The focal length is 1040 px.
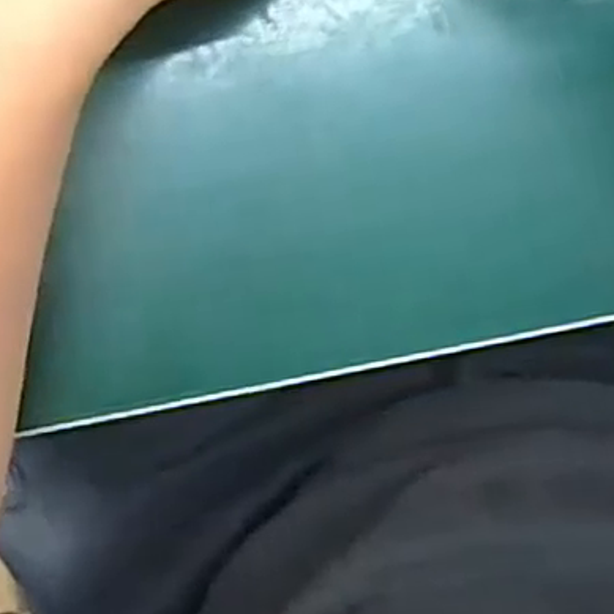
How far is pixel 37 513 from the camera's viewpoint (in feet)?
1.53

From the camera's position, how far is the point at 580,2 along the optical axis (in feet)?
1.24

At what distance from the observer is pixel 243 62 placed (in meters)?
0.31

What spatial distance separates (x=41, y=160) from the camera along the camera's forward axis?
24.0cm

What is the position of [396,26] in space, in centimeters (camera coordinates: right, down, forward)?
(2.7, -8.6, 31.4)

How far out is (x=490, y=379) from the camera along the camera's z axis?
1.590 feet

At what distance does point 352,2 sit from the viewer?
1.017 ft

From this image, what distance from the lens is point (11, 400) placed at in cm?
28.3

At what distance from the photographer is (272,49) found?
309 mm

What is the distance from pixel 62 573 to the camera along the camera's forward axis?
0.46 meters

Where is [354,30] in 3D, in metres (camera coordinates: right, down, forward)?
(0.014, -0.084, 0.312)

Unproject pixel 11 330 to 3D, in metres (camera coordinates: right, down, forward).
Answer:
(-0.078, 0.006, 0.273)
